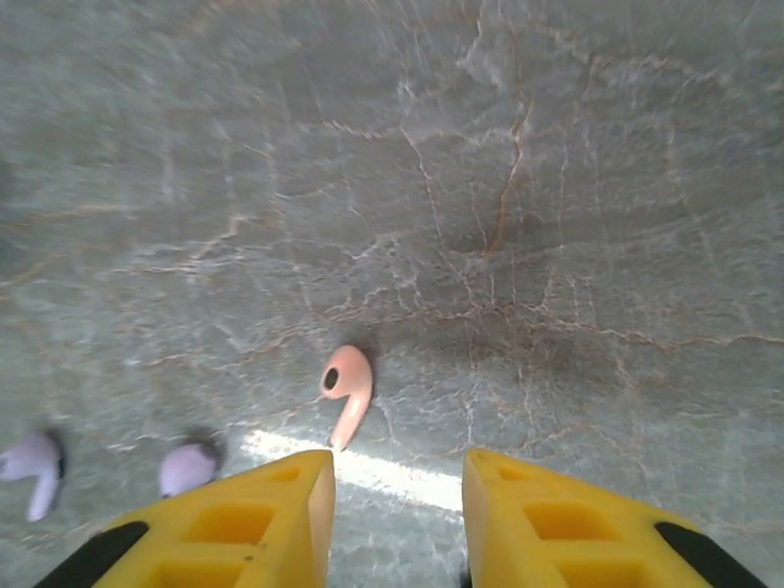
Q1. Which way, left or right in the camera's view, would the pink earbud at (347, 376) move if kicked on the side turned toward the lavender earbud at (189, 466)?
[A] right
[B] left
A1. A

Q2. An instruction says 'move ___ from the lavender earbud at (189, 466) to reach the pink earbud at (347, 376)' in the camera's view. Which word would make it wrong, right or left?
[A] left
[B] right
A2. A

